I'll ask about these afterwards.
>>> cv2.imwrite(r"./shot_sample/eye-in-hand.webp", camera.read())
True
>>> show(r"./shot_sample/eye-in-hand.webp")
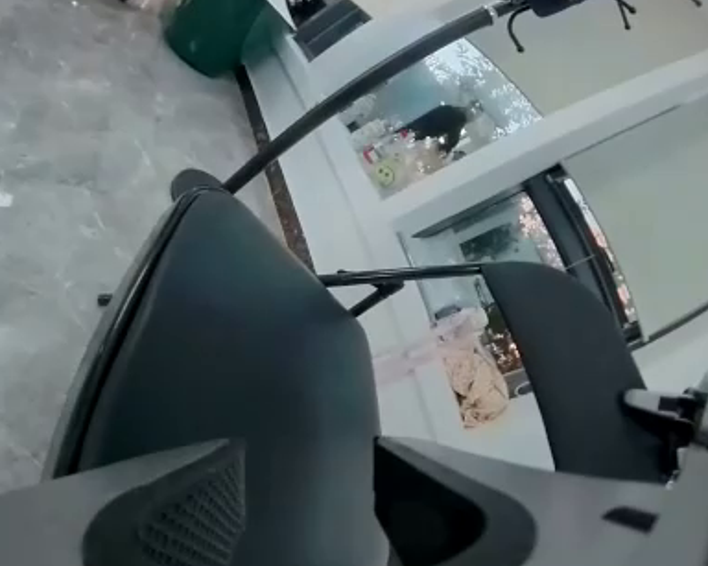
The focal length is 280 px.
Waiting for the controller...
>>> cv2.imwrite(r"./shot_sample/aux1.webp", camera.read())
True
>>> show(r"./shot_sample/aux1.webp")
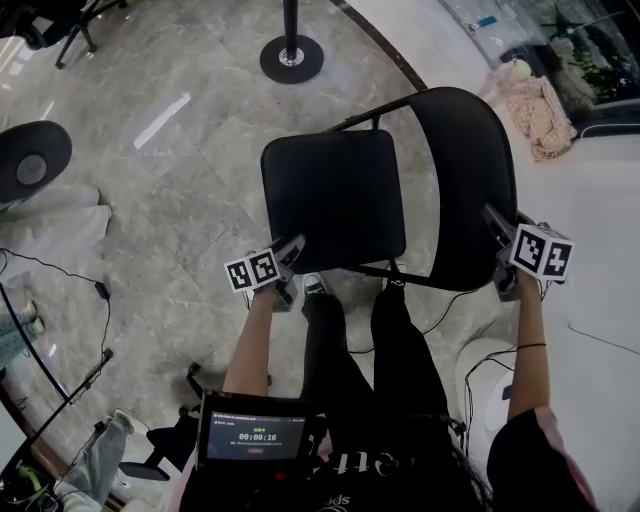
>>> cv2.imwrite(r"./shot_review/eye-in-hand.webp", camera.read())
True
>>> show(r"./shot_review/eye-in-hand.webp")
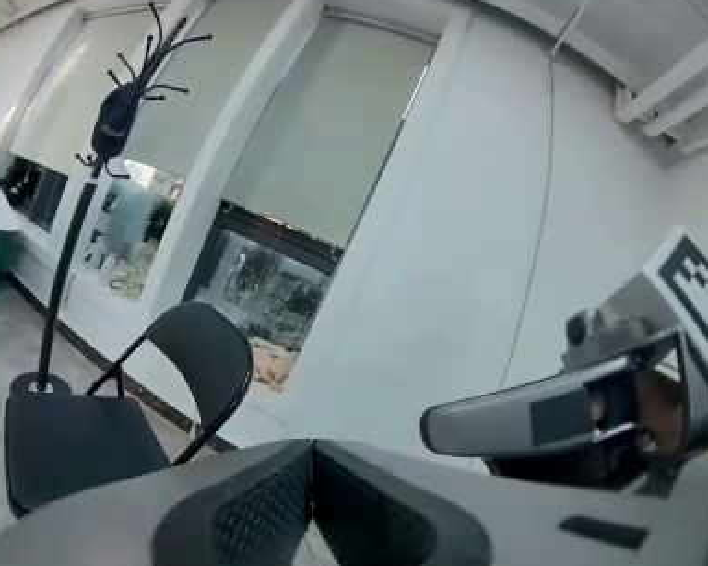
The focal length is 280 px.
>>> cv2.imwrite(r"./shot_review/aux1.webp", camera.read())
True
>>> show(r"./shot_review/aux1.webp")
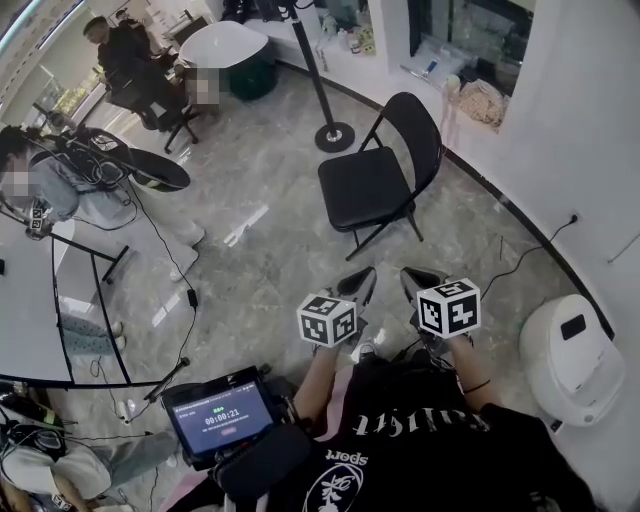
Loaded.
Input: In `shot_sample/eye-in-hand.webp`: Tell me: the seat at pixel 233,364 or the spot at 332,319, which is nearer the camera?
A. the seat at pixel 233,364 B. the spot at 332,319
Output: A.
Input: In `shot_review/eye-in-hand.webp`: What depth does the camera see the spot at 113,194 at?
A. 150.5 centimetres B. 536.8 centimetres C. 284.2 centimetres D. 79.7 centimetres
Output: A.
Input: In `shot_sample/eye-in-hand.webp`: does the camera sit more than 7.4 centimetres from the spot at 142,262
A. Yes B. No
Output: A.
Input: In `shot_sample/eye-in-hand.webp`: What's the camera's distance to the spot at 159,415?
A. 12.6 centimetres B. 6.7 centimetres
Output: A.
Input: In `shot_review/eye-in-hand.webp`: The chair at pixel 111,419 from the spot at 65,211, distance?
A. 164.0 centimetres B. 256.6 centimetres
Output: A.
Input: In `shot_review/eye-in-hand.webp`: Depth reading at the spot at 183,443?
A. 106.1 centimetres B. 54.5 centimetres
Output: A.
